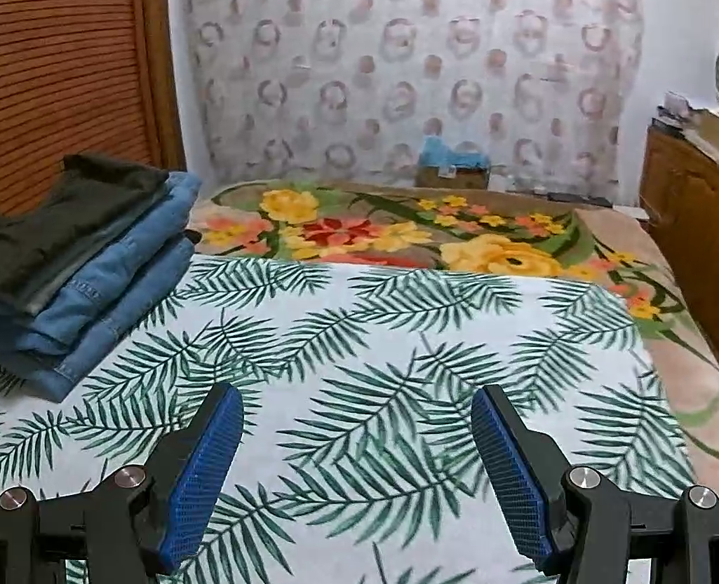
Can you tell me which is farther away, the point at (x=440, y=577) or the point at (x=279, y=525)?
The point at (x=279, y=525)
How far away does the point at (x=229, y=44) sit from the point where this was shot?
181.1cm
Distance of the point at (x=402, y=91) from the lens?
182.2cm
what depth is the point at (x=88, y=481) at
27.9cm
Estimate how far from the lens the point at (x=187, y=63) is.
188.8cm
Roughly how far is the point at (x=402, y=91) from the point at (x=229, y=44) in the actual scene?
86.1cm
